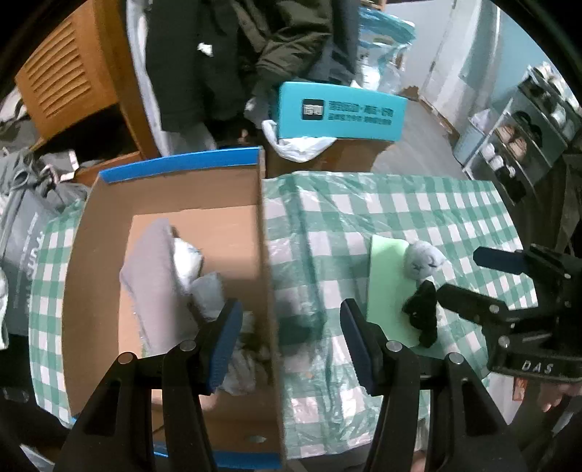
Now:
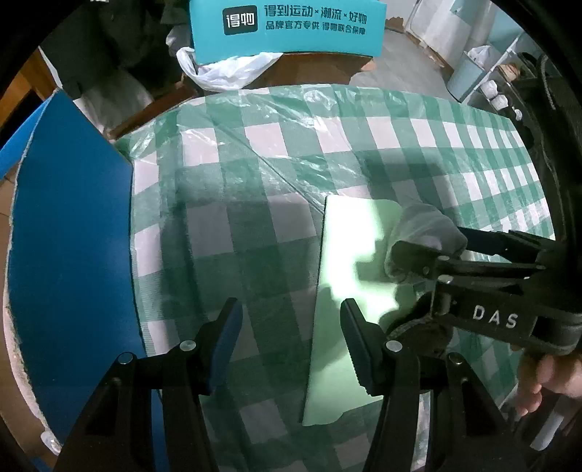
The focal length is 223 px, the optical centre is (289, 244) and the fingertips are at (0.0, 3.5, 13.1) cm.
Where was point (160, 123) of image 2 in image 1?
[282, 181]
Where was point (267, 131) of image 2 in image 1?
[343, 198]
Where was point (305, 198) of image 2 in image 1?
[361, 235]
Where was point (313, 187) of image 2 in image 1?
[365, 230]
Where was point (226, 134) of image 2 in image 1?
[322, 196]
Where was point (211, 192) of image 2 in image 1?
[319, 226]
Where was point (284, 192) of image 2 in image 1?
[352, 231]
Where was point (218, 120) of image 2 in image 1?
[317, 188]
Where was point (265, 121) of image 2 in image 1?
[341, 192]
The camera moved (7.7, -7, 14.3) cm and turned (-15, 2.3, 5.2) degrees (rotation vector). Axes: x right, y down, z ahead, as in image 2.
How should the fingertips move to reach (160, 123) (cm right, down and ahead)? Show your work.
Same point in image 1: (282, 181)
Lens distortion: too large to triangulate
Estimated depth ≈ 15.1 cm
Right of the camera ≈ -11.3 cm
Down from the camera ≈ -10.7 cm
Offset = (right, down, depth) - fingertips = (-11.3, -10.7, 15.1) - (0.0, 3.5, 13.1) = (-11.3, -14.2, 2.0) cm
Would closing now pinch that exact spot? no
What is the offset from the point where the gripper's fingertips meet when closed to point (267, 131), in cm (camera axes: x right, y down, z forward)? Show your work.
Same point in image 1: (343, 198)
Lens distortion: small
Corrected for the turn = (343, 198) rotated by (15, -2.3, -5.2) degrees = (331, 128)
Parallax in x = 331 - 267 = 64 px
Pixels from centre = 331 - 289 = 42 px
Depth = (focal length · move right - pixels from centre · move ahead) / parallax = (223 · 7.7 - 42 · 14.3) / 64 = (1717.1 - 600.6) / 64 = 1116.5 / 64 = 17.4 cm
Right of the camera ≈ -1.9 cm
Down from the camera ≈ -9.8 cm
Offset = (right, down, depth) - fingertips = (-1.9, -9.8, 17.4) - (0.0, 3.5, 13.1) = (-1.9, -13.3, 4.3) cm
Would closing now pinch that exact spot? no
